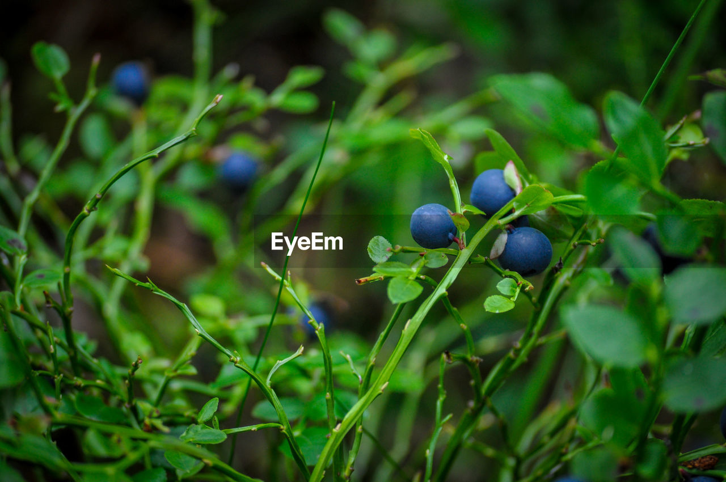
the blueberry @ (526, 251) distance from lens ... 78 mm
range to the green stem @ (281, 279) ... 83 mm
